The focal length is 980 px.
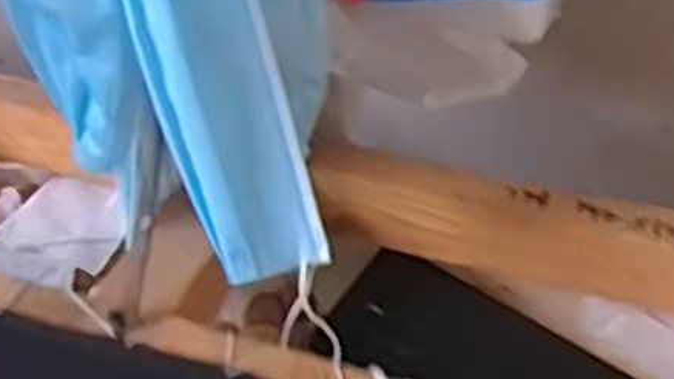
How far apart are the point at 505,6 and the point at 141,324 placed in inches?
8.42

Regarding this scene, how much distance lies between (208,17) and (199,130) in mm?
44

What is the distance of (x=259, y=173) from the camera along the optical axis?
0.382 m

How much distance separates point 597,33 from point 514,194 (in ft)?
0.418

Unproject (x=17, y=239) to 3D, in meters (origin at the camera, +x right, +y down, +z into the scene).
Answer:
(-0.174, 0.027, 0.528)

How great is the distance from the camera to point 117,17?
0.371m

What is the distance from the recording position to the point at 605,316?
0.499m

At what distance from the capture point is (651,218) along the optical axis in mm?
465

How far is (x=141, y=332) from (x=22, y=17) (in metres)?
0.140

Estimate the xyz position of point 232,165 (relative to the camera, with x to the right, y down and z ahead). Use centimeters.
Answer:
(-4.1, -1.0, 38.1)

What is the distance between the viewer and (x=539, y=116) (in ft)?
1.933

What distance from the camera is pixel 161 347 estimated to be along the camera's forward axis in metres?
0.393

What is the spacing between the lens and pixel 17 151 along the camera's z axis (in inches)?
21.12

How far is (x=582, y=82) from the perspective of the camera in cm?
57.1

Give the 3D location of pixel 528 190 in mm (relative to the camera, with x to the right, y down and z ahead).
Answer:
(92, 0, 479)

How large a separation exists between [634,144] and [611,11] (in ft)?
0.303

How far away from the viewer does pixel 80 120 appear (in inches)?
16.84
